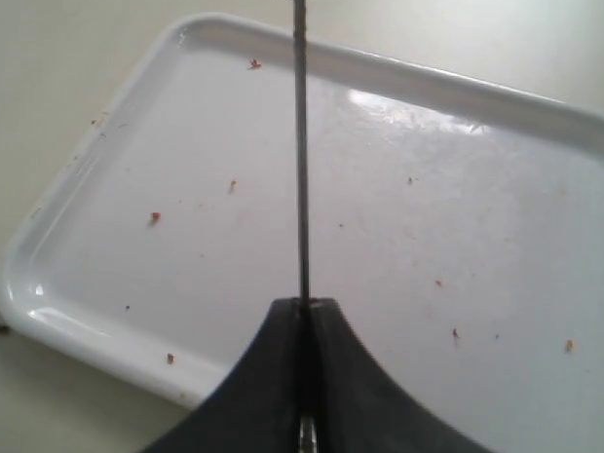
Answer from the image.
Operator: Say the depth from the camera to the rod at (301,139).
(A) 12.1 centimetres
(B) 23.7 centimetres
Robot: B
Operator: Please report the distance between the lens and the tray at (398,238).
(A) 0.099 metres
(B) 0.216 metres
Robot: B
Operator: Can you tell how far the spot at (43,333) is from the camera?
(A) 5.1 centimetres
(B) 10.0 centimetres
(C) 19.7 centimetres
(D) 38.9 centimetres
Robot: C
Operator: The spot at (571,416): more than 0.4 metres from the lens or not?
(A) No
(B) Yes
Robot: A
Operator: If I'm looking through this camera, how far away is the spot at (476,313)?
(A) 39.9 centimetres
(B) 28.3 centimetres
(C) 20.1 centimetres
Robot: C
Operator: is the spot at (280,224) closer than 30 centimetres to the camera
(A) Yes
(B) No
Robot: A
